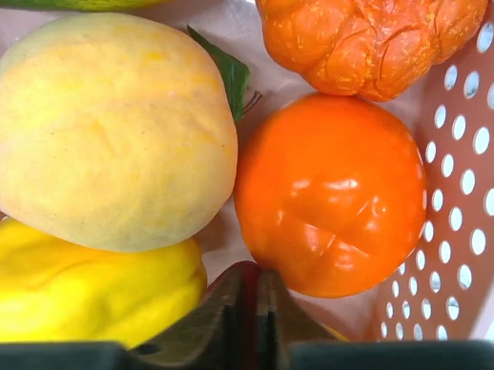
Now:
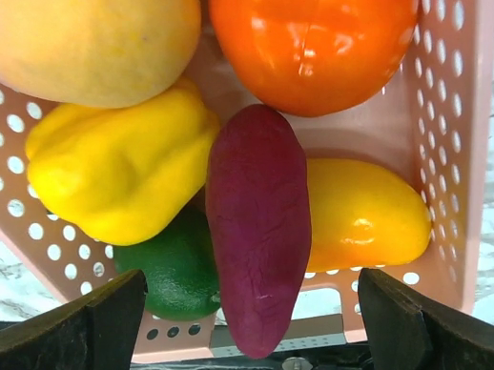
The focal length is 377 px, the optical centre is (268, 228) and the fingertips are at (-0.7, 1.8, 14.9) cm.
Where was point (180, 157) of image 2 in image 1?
[160, 303]
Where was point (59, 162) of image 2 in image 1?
[26, 298]
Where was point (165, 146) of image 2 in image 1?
[149, 293]
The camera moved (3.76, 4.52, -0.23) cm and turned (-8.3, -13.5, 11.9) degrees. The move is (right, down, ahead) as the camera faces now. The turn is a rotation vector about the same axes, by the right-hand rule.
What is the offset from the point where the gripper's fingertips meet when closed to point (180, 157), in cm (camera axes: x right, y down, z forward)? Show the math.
Same point in image 1: (160, 303)
Lens distortion: small
Without the rotation = (160, 303) rotated by (8.3, 13.5, -11.9) degrees = (264, 257)
Disparity in y = 257 - 157 = 100 px
Pixels from centre = 257 - 228 = 29 px
Depth = (focal length * move down - pixels from centre * move ahead) / disparity = (377 * 4.52 - 29 * (-0.23)) / 100 = (1704.04 - (-6.67)) / 100 = 1710.71 / 100 = 17.1 cm
Right of the camera = (x - centre x) * depth / focal length = (180 - 268) * 17.1 / 377 = -4.0 cm
Down from the camera = (y - centre y) * depth / focal length = (157 - 228) * 17.1 / 377 = -3.2 cm
Offset = (right, down, depth) - fingertips = (-4.0, -3.2, 17.1) - (-0.7, 1.8, 14.9) = (-3.3, -5.0, 2.2) cm
Would closing now pinch that exact spot? no
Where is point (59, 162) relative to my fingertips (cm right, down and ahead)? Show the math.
Same point in image 1: (26, 298)
Lens distortion: small
Without the rotation = (26, 298) rotated by (8.3, 13.5, -11.9) degrees = (151, 272)
Disparity in y = 272 - 162 = 110 px
Pixels from centre = 272 - 228 = 44 px
Depth = (focal length * move down - pixels from centre * move ahead) / disparity = (377 * 4.52 - 44 * (-0.23)) / 110 = (1704.04 - (-10.12)) / 110 = 1714.16 / 110 = 15.6 cm
Right of the camera = (x - centre x) * depth / focal length = (59 - 268) * 15.6 / 377 = -8.6 cm
Down from the camera = (y - centre y) * depth / focal length = (162 - 228) * 15.6 / 377 = -2.7 cm
Offset = (right, down, depth) - fingertips = (-8.6, -2.7, 15.6) - (-0.7, 1.8, 14.9) = (-7.9, -4.5, 0.7) cm
Would closing now pinch that exact spot? no
